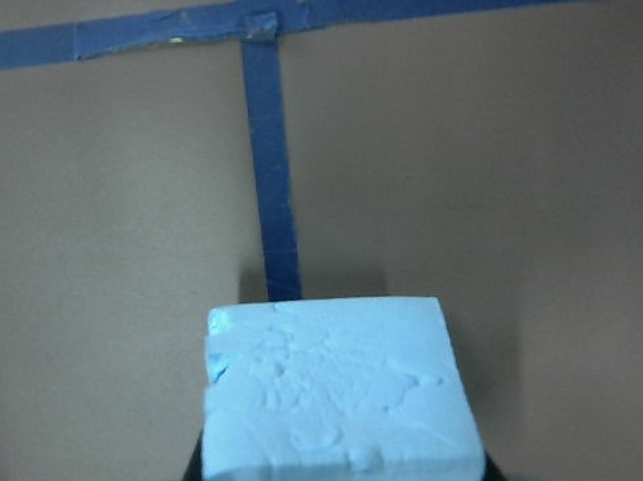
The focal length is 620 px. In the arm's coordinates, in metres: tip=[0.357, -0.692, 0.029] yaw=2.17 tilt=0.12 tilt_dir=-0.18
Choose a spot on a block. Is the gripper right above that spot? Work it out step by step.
Block: pixel (341, 435)
Spot straight below the gripper: (333, 393)
Offset right in the picture ≈ 0.002 m
Offset up in the picture ≈ 0.023 m, ignoring height (the point only appears below the landing spot because of the viewpoint)
Picture right, in the arm's axes = (cos(yaw), sin(yaw)) = (cos(2.17), sin(2.17)) = (-0.564, 0.826)
Picture up, in the arm's axes = (-sin(yaw), cos(yaw)) = (-0.826, -0.564)
Move = offset right · picture right + offset up · picture up = 0.002 · (-0.564, 0.826) + 0.023 · (-0.826, -0.564) = (-0.020, -0.011) m
Target = tip + move = (0.357, -0.692) + (-0.020, -0.011) = (0.337, -0.703) m
Length of the move = √((-0.020)² + (-0.011)²) = 0.023 m
Lined up (within 0.02 m)? 0.023 ≥ 0.02, so no
